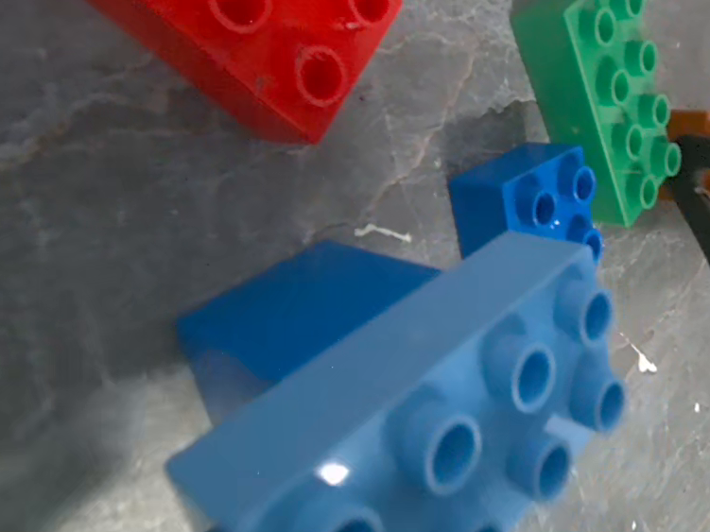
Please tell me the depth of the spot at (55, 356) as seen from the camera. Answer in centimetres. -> 11.7 cm
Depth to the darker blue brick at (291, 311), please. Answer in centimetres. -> 11.6 cm
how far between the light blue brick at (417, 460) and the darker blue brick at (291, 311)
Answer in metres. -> 0.042 m
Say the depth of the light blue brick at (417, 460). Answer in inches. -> 3.2 in
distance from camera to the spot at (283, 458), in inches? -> 3.1 in
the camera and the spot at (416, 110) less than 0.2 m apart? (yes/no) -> Yes
